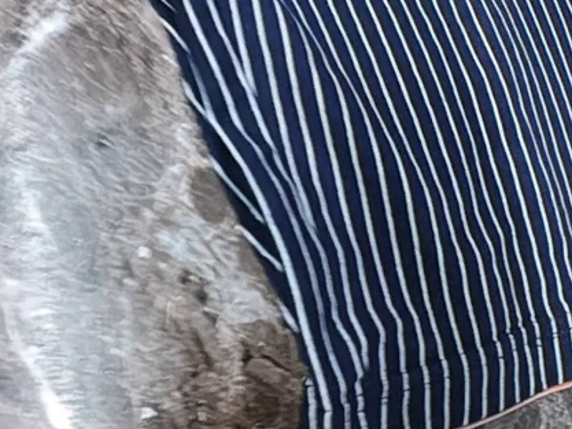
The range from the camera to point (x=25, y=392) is 12 centimetres.
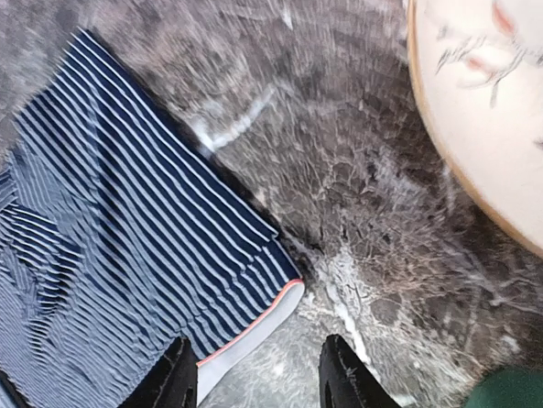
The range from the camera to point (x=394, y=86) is 14 centimetres.
